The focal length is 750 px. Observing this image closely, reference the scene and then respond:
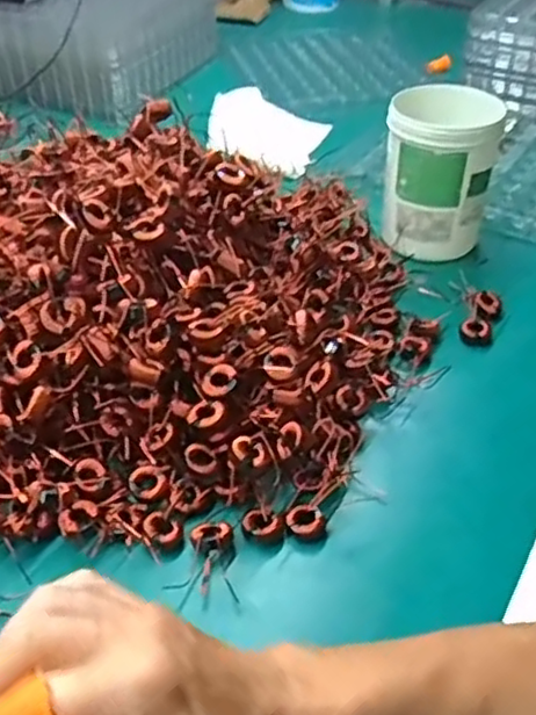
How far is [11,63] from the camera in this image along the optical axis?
1.048 metres

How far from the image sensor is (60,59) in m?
1.013

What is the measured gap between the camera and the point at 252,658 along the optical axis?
0.330 meters

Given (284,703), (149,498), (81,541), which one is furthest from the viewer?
(149,498)

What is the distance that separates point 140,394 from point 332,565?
18.0 cm

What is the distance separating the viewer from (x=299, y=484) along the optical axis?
52.6cm

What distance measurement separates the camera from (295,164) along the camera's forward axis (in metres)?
0.978

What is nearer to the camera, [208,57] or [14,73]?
[14,73]

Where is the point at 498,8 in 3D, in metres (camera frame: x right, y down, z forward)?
(0.288, -0.432, 0.983)

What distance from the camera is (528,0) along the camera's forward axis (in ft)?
3.208

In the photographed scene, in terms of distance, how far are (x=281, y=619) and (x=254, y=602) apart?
0.066 ft

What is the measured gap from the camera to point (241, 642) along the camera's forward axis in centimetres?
44.5

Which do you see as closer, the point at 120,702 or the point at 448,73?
the point at 120,702

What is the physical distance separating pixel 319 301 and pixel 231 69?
0.658 metres

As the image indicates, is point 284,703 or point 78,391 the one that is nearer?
point 284,703

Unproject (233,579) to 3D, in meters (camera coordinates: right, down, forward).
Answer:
(-0.022, 0.145, 0.477)

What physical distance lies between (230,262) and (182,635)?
0.331 meters

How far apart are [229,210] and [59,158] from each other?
5.68 inches

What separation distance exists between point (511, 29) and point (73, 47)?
549mm

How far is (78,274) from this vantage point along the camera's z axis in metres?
0.540

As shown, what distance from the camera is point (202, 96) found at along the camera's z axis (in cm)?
111.0

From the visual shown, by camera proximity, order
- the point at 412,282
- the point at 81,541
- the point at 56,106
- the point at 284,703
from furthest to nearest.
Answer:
the point at 56,106 → the point at 412,282 → the point at 81,541 → the point at 284,703

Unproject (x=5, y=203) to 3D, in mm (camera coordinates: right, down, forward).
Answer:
(-197, -113, 580)
